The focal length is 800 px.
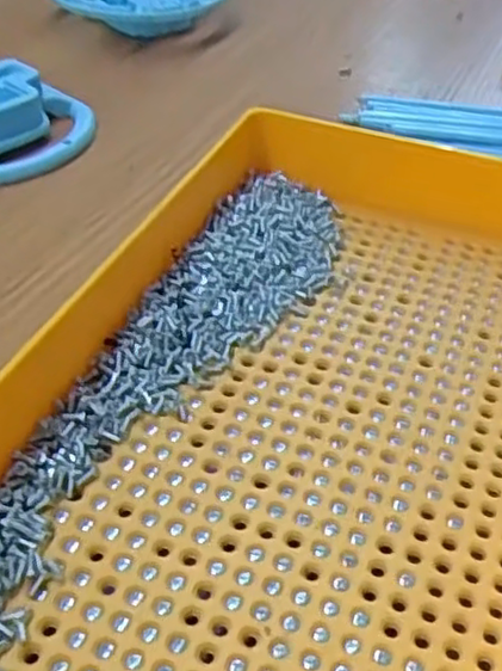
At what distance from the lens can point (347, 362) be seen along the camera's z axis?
24.1 cm

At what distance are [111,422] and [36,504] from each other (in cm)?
3.2

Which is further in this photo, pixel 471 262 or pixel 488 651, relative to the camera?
pixel 471 262

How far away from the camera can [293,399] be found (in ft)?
0.746

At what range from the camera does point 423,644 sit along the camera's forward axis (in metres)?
0.169

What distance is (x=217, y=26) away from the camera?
1.661 feet

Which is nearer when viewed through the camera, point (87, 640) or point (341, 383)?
point (87, 640)

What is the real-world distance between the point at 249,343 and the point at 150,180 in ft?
0.463

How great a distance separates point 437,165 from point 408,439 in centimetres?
11.9

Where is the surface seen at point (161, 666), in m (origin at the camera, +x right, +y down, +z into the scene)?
(-0.019, 0.070, 0.164)

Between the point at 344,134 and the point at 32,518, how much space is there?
181 mm

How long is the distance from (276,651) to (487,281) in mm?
158

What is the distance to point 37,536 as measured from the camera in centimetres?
18.8

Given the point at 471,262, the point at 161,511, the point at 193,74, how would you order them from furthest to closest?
the point at 193,74 > the point at 471,262 > the point at 161,511

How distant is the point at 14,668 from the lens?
0.163 m

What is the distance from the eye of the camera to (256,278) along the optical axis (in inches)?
10.39

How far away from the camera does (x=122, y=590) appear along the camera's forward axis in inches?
7.02

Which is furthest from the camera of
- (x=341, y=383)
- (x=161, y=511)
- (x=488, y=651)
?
(x=341, y=383)

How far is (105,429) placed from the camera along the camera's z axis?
215mm

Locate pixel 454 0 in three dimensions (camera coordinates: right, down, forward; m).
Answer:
(0.132, -0.214, 0.545)

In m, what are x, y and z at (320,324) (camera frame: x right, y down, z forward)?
(0.022, -0.003, 0.255)

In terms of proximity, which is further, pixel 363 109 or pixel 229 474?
pixel 363 109

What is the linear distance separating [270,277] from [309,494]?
3.52 inches
